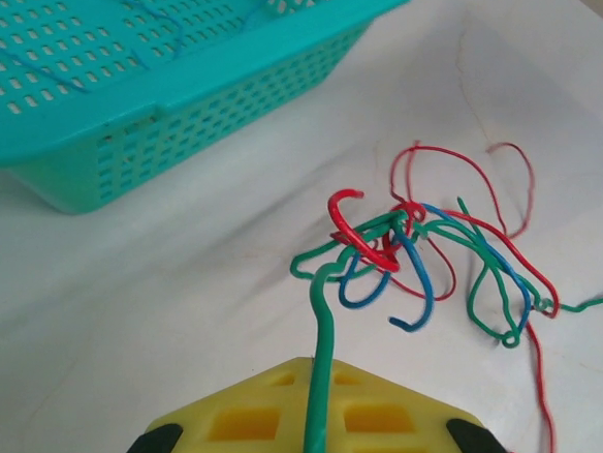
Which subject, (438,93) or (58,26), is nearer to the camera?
(58,26)

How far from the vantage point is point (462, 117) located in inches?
12.48

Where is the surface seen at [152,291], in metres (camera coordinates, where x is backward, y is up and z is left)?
(-0.195, -0.031, 0.072)

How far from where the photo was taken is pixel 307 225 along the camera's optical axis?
0.770 feet

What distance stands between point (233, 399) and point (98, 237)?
0.158m

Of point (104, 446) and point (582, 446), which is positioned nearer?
point (104, 446)

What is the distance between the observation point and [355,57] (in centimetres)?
31.7

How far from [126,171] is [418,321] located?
0.167 metres

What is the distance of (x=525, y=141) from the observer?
325mm

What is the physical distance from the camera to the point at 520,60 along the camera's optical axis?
380 millimetres

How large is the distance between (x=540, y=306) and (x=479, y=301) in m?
0.043

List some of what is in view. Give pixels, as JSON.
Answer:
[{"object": "knot", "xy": [399, 227]}]

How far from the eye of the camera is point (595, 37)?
443 millimetres

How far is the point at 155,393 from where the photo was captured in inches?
6.91

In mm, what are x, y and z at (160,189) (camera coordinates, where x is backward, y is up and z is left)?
(-221, 20, 76)

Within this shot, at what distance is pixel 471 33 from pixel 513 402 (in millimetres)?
326

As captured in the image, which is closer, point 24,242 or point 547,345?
point 24,242

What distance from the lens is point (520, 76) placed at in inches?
14.48
